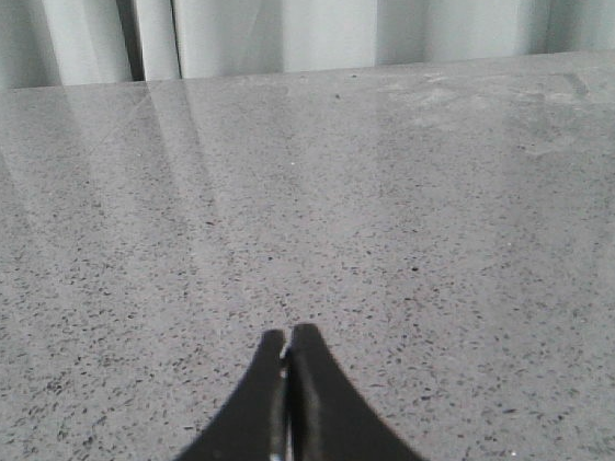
**Question:** Where along the depth axis is the spot at pixel (146,34), counting from the camera in cm? Leave out the unit.
**Answer:** 60.8

**Question:** Where along the depth axis is the spot at pixel (584,131), counting from the camera in cm? Leave out the unit.
**Answer:** 41.2

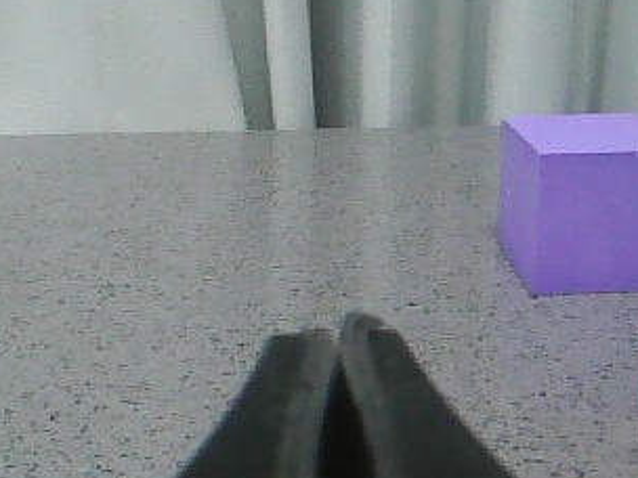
**Question:** Where along the depth axis is the spot at pixel (320,346), counting from the camera in cm? Leave out the unit.
**Answer:** 11.2

**Question:** Where along the depth axis is the spot at pixel (124,409), counting from the camera in cm? Leave out the unit.
**Answer:** 33.9

